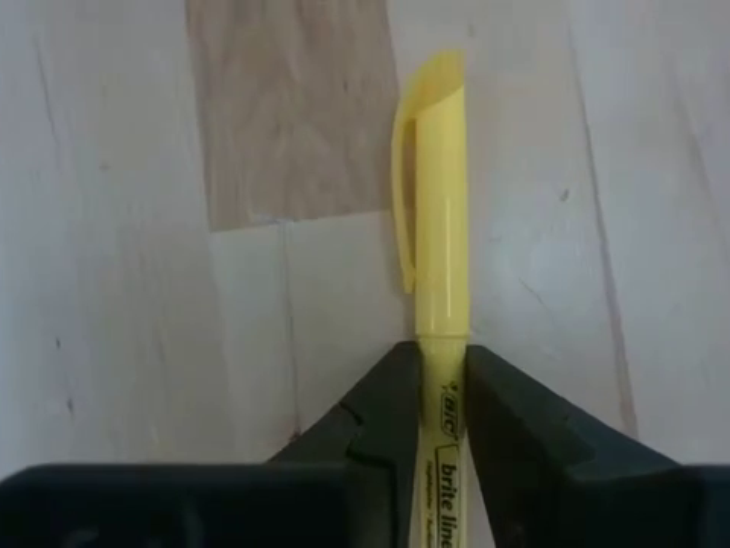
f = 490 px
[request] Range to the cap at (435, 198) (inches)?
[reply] Looks like 3.8 in.
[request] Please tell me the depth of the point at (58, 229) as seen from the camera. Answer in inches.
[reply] Depth: 4.2 in.
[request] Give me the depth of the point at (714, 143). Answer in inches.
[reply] Maybe 4.3 in.
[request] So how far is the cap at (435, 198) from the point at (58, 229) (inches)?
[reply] Estimated: 3.1 in.
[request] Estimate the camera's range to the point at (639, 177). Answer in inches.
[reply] Roughly 4.2 in.
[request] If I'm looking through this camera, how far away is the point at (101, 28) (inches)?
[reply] It's about 4.3 in away.
